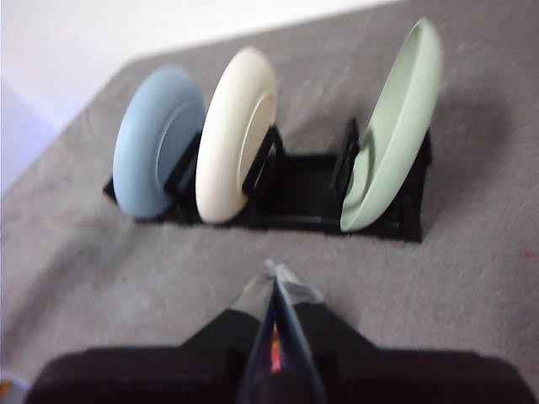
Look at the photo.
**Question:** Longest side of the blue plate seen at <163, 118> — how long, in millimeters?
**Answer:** 177 millimeters

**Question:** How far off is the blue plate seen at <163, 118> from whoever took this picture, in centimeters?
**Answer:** 40.9 centimeters

